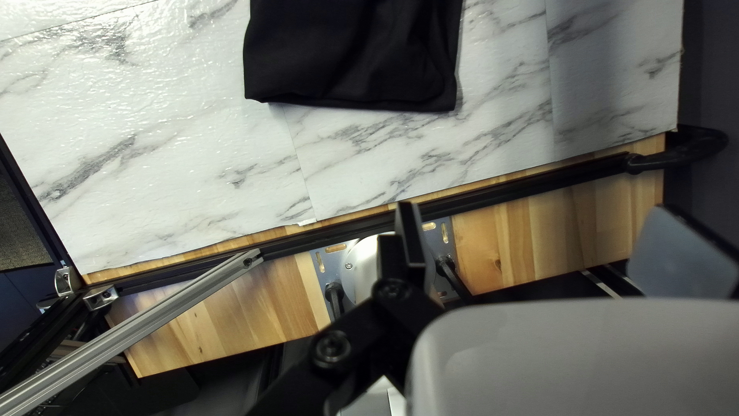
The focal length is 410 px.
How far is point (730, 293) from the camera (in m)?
0.110
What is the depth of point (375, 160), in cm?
48.6
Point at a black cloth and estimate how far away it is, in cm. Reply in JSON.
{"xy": [347, 54], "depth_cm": 41.0}
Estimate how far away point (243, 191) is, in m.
0.488
